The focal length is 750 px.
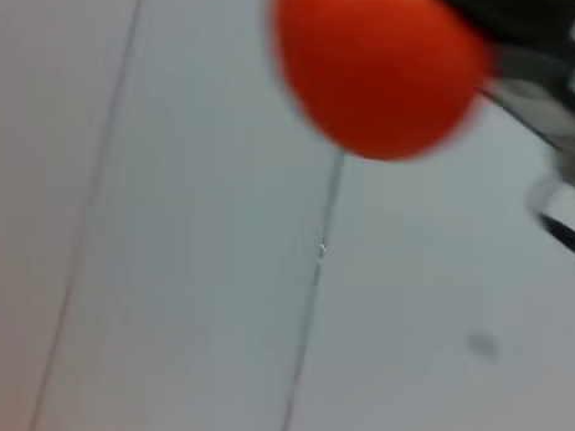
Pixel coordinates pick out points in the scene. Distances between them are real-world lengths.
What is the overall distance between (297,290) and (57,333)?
36.3cm

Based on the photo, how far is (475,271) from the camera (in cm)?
81.6

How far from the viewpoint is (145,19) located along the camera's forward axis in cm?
57.3

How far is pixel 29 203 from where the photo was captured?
0.493 metres

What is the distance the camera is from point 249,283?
75.7 cm

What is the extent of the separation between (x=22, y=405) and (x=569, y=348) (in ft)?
1.703

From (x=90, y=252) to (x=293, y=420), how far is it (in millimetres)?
396

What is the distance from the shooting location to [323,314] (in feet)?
2.850

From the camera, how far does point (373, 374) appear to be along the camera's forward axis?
83.3 cm

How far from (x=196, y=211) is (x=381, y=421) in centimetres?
32.4

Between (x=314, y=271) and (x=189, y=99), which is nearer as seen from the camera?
(x=189, y=99)

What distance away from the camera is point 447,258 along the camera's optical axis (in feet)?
2.718

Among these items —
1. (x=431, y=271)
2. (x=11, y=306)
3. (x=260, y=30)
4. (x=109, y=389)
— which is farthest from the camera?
(x=431, y=271)

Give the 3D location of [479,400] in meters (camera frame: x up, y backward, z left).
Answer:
(-0.186, -0.788, -0.192)

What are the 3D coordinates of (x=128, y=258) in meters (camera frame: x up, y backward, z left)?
(-0.034, -0.590, 0.125)

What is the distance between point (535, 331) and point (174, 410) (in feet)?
1.205

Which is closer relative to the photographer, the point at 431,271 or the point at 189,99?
the point at 189,99

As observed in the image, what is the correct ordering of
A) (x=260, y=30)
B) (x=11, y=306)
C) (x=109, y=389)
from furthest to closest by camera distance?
(x=260, y=30)
(x=109, y=389)
(x=11, y=306)

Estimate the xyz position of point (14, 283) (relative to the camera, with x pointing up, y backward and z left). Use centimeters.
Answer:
(-4.5, -49.2, 18.0)

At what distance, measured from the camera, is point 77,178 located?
53.0 centimetres

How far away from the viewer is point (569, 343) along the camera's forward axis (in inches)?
30.26

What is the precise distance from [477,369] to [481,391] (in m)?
0.022

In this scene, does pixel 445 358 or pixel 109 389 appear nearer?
pixel 109 389
